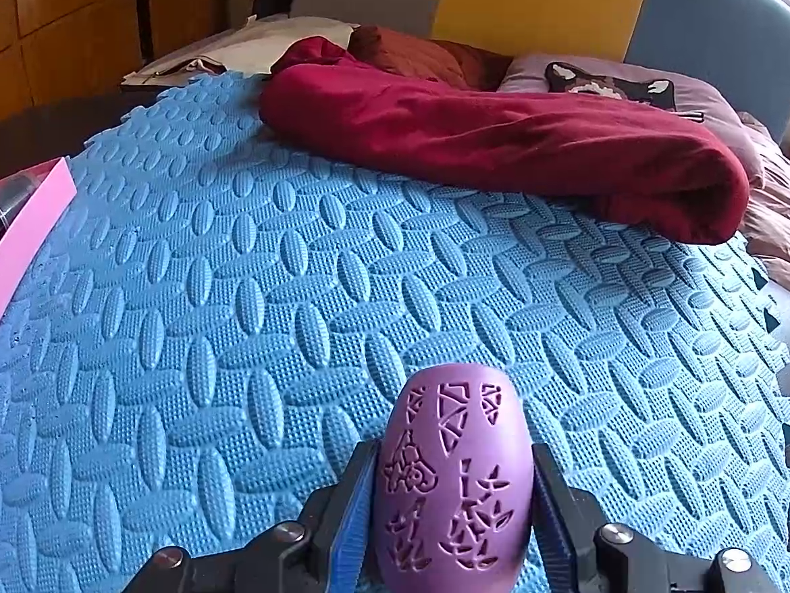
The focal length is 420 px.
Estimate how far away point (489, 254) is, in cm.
19.4
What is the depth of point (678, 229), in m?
0.215
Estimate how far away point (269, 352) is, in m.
0.143
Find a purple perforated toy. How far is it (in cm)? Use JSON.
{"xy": [451, 525], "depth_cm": 8.9}
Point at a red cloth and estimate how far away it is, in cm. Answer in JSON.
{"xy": [657, 169], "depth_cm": 18.6}
